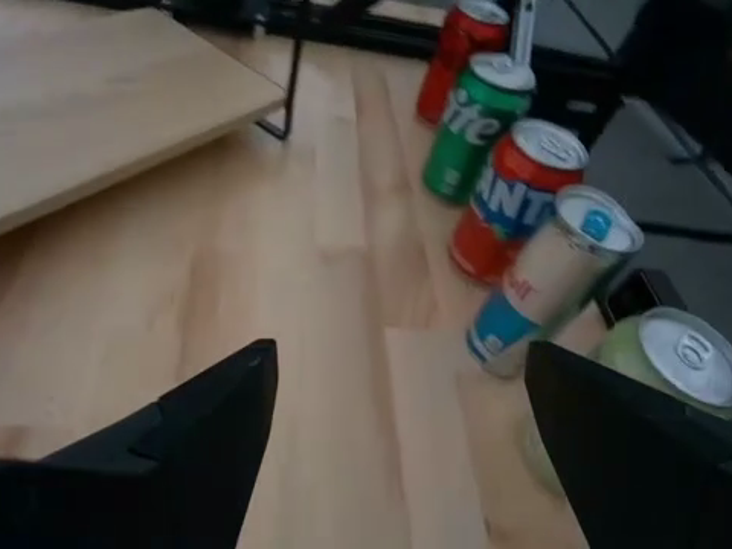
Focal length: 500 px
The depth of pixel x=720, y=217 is 2264 millimeters.
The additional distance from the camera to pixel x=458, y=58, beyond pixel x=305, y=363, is 148 millimeters.
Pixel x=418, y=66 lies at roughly 634 millimeters from the camera.
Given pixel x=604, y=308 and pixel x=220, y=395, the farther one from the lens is pixel x=604, y=308.
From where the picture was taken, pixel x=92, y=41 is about 435 millimeters away.
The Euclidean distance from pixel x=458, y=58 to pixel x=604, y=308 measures 268 millimeters.
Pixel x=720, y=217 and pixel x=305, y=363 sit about 2577 millimeters from each other.
